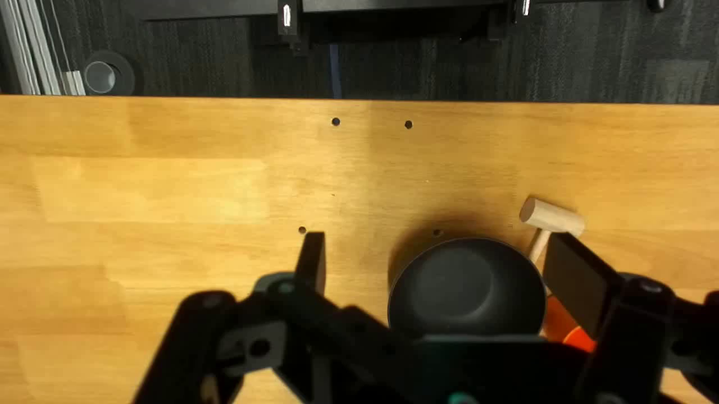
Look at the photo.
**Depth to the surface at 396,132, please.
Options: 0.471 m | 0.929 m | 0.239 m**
0.471 m

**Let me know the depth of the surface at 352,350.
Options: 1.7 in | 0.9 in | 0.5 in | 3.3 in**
3.3 in

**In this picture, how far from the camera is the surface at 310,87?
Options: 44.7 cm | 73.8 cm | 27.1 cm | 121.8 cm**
121.8 cm

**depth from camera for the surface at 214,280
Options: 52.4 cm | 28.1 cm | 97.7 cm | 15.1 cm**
52.4 cm

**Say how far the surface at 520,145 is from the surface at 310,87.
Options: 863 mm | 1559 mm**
863 mm

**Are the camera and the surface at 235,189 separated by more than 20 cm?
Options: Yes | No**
Yes

